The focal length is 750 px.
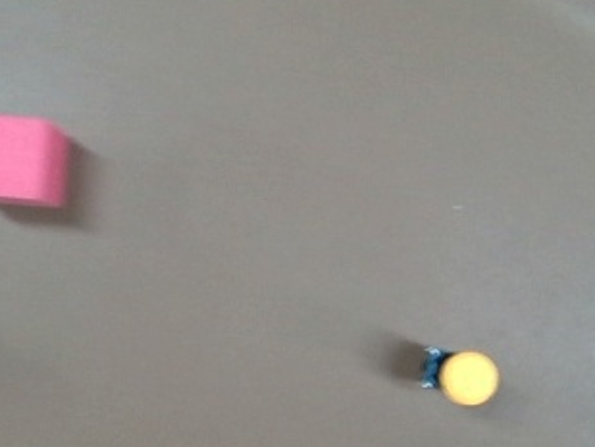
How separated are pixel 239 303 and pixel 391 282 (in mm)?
123

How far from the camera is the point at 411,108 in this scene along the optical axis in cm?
61.6

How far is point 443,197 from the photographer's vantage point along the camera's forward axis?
611 millimetres

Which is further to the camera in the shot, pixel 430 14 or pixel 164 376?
pixel 430 14

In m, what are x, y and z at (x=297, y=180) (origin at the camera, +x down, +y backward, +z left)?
(-0.034, -0.606, 0.000)

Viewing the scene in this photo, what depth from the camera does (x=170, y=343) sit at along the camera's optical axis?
0.59 meters

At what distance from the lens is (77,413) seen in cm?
57.9

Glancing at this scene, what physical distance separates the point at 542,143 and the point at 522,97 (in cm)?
4.1

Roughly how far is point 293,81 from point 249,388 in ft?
0.81

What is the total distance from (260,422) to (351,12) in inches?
13.32

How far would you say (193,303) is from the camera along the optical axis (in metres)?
0.59

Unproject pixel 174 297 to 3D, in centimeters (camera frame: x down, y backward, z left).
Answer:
(6.0, -59.2, 9.9)

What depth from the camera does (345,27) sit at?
0.62 m

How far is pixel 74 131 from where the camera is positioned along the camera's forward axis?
600 mm

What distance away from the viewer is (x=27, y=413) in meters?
0.58

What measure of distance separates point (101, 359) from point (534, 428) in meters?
0.35

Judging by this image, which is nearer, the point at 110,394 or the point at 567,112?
the point at 110,394

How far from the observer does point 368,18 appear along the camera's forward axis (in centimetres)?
62.1

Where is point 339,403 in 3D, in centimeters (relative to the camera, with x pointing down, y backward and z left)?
(14.5, -59.1, -3.4)

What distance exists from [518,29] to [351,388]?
1.052 feet
